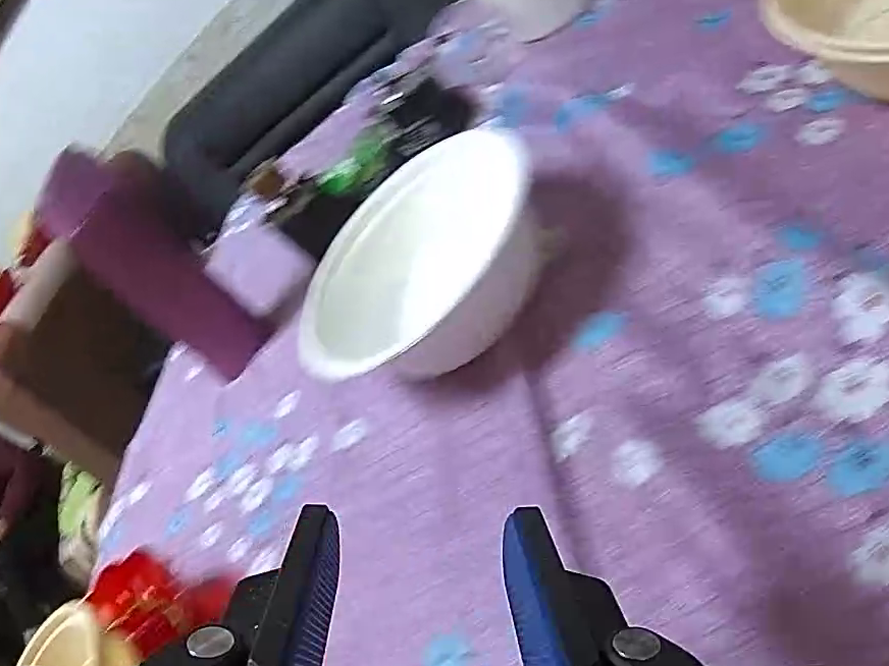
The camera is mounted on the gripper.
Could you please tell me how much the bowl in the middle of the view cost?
Sorry, the photo can't show its price.
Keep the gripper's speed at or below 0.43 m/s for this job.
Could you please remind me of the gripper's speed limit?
0.43 m/s
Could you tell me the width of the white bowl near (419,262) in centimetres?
approximately 14.0 centimeters
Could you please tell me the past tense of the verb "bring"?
Brought
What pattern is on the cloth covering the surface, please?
Blue and white flowers on purple
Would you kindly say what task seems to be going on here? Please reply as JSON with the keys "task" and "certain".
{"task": "possibly moving the gripper near a bowl to handle it or place something in it", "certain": false}
